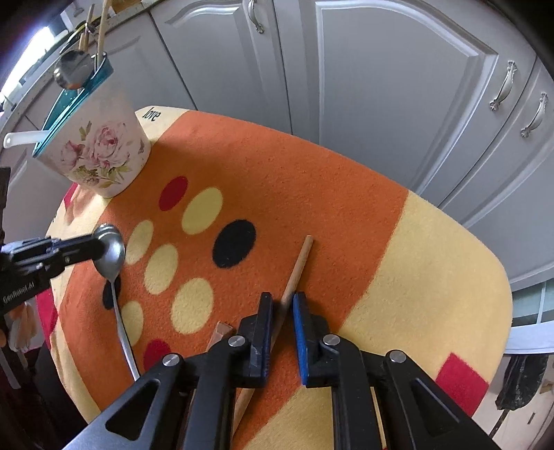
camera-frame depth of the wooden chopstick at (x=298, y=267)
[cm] ~13.0 cm
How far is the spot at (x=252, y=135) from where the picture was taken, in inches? ~7.0 in
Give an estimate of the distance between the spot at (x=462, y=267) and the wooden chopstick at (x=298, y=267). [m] ~0.125 m
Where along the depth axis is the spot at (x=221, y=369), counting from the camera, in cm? ~6.4 cm
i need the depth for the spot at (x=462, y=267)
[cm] ~11.4 cm
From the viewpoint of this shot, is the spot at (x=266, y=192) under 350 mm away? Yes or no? yes
